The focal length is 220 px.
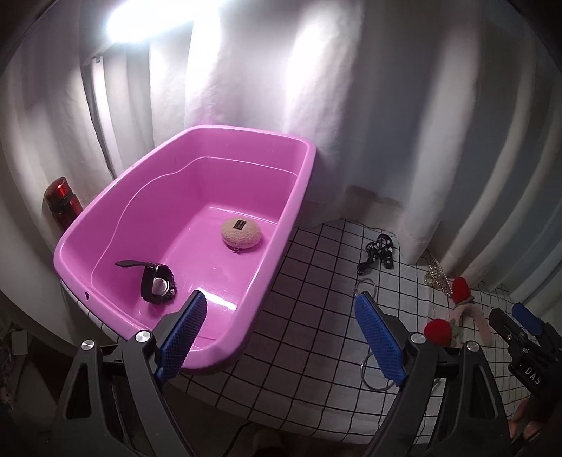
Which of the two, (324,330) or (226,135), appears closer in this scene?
(324,330)

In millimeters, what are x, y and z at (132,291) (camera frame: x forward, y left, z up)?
(284, 244, -92)

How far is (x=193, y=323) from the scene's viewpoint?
91 millimetres

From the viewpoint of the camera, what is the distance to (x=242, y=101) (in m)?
0.373

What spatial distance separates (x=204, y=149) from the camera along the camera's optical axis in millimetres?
380

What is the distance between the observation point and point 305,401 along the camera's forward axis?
230mm

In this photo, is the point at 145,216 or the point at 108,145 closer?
the point at 145,216

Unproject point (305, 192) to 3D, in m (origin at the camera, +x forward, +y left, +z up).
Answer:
(0.230, -0.026, 0.047)

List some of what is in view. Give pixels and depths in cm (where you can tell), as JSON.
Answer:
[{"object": "red bottle", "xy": [61, 202]}, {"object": "black watch", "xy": [156, 283], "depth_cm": 29.1}, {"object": "pink tub", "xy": [295, 197], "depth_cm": 22.2}, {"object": "beige puff", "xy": [241, 230], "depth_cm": 37.5}]

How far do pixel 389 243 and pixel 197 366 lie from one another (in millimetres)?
441

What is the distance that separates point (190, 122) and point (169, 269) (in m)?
0.279

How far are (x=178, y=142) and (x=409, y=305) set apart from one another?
1.702 ft

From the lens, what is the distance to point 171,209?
35.8cm

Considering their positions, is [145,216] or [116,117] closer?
[145,216]

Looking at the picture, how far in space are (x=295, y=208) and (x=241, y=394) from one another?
252 millimetres

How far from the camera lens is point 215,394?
0.732 ft

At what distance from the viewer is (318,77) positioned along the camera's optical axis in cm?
24.7

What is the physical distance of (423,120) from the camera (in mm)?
280
